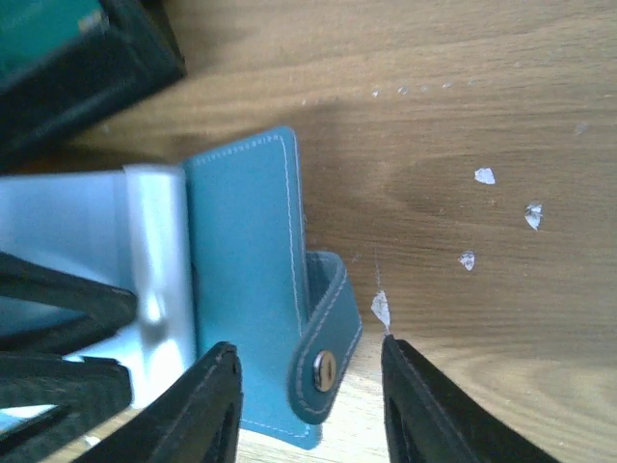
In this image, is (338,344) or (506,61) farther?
(506,61)

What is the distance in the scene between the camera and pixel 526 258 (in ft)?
0.433

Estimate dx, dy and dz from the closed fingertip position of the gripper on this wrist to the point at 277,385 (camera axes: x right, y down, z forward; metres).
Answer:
(-0.011, 0.016, 0.025)

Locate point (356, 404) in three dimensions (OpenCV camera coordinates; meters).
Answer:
(0.018, 0.067, 0.147)

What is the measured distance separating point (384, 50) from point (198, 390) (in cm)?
13.6

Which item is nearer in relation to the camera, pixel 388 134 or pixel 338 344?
pixel 338 344

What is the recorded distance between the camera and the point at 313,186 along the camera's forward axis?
0.153m

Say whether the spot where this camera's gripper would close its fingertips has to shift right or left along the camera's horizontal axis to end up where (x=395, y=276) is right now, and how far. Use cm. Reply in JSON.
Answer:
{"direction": "right", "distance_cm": 3.2}

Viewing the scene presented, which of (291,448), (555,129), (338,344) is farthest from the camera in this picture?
(291,448)

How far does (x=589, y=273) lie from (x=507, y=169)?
4.5cm

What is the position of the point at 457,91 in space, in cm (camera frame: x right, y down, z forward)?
(5.5, -5.3, 13.9)

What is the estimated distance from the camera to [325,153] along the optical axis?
0.498 feet

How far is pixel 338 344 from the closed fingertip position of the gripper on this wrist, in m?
0.009

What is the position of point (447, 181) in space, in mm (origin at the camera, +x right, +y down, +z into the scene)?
(51, -19, 139)

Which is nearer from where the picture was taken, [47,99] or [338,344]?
[338,344]

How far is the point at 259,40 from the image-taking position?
0.160 m

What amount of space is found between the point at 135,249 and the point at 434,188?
0.372 feet

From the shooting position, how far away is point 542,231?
13.1 cm

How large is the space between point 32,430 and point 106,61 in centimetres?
11.9

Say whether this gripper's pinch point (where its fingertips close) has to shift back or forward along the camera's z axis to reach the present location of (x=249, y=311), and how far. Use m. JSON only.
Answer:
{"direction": "forward", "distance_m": 0.032}

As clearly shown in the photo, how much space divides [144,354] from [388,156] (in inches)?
4.68

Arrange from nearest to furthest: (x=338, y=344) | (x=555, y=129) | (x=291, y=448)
(x=338, y=344), (x=555, y=129), (x=291, y=448)

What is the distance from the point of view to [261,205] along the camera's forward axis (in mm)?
125

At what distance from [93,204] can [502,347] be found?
0.165m

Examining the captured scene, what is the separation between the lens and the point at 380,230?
0.145m

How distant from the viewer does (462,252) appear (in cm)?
13.8

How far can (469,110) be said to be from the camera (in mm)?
138
